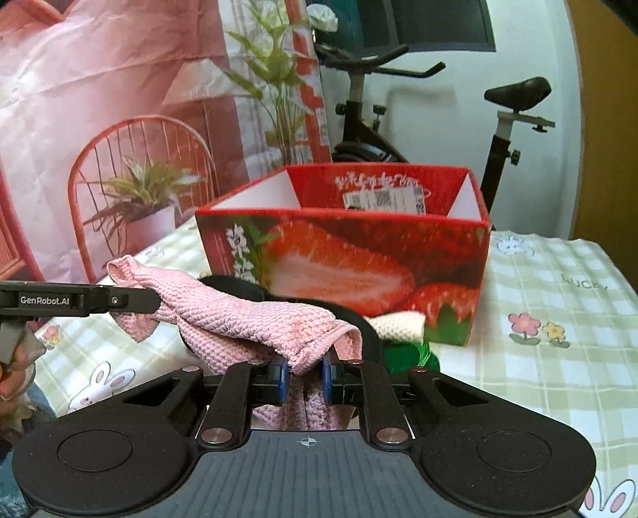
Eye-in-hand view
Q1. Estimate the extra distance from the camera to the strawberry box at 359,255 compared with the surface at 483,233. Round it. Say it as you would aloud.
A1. Six centimetres

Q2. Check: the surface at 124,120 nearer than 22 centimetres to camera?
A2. No

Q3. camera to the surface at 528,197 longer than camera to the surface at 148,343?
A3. Yes

